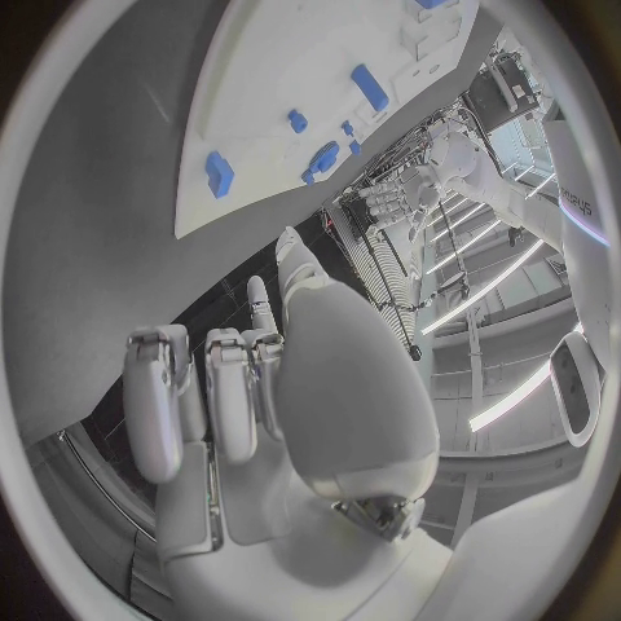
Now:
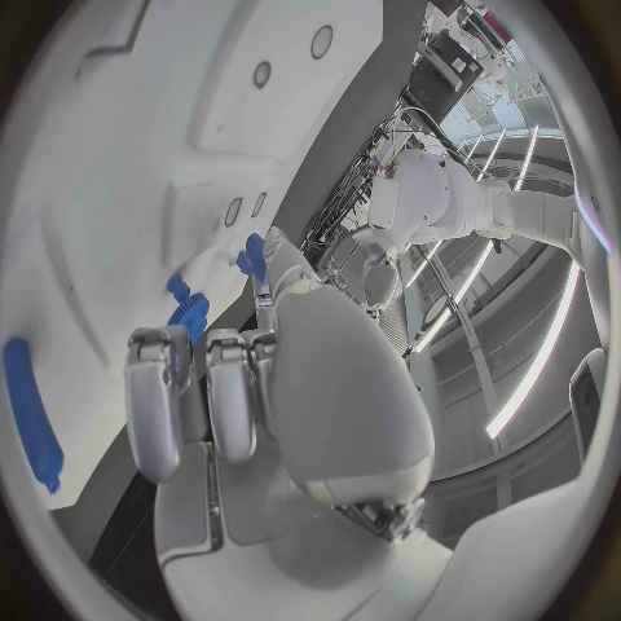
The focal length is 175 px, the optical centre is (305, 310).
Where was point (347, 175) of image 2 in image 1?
[406, 137]
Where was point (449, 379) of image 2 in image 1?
[444, 374]
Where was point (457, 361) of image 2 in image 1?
[455, 360]
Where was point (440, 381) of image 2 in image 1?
[435, 372]
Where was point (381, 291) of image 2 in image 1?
[428, 198]
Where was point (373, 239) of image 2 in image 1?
[426, 171]
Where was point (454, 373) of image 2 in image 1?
[450, 371]
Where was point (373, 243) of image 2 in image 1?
[426, 173]
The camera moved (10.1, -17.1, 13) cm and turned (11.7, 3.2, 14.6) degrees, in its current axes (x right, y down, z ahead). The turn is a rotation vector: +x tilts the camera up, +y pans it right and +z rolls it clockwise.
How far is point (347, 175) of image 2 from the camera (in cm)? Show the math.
Same point in image 1: (406, 137)
Lens distortion: too large to triangulate
Depth by eye ≈ 49.6 cm
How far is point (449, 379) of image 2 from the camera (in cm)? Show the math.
Same point in image 1: (444, 374)
Lens distortion: too large to triangulate
Depth by eye ≈ 236.3 cm
